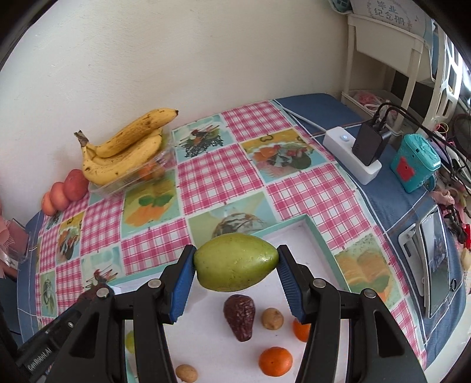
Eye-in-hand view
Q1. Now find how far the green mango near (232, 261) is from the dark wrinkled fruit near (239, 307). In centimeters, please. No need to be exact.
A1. ~9 cm

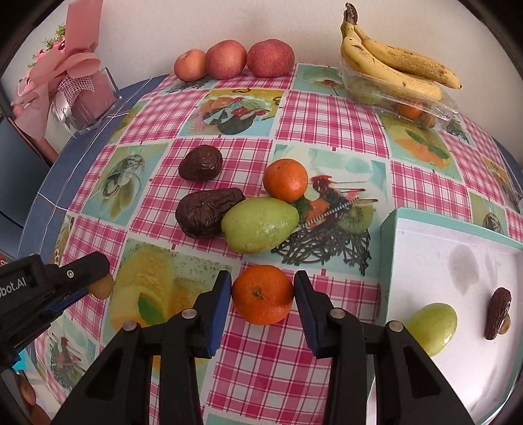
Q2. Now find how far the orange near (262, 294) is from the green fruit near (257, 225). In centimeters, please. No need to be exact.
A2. ~4 cm

